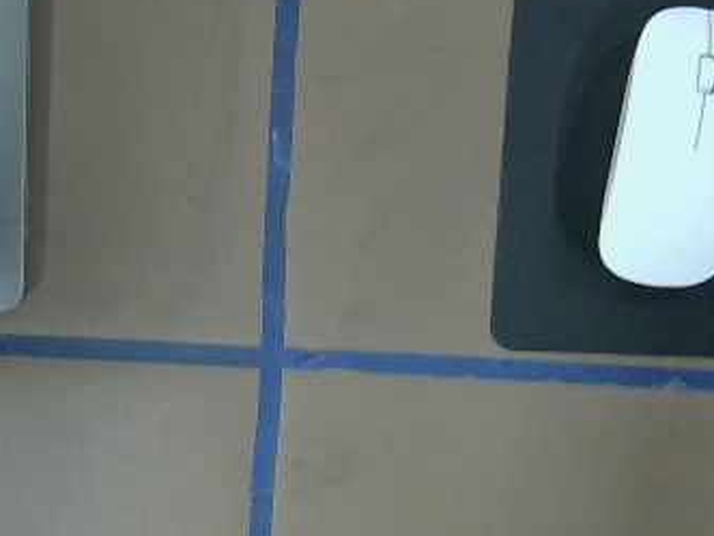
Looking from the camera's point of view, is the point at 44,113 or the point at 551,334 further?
the point at 551,334

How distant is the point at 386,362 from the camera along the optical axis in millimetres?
437

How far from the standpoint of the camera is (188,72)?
415 mm

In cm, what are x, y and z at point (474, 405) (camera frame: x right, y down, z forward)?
(5.1, 6.1, 44.3)

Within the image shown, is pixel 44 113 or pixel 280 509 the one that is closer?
pixel 44 113

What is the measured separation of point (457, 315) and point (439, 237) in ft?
0.11

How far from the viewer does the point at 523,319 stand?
43.9cm

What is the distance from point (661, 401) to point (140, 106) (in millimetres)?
259

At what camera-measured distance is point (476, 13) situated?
1.383ft

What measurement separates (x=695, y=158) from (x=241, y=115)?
18.4 cm

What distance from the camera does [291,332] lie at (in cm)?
43.2

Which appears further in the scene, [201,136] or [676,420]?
[676,420]

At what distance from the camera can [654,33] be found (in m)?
0.41

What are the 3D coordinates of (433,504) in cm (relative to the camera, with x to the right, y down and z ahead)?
(3.4, 10.6, 44.8)

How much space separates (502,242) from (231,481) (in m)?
0.16

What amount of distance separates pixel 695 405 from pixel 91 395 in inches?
10.46

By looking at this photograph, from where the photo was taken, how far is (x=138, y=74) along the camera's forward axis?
1.357 ft

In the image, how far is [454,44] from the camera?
0.42 meters

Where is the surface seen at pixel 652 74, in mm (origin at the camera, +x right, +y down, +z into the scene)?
(116, -76, 409)

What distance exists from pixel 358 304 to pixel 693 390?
6.01 inches

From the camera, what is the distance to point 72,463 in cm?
43.3
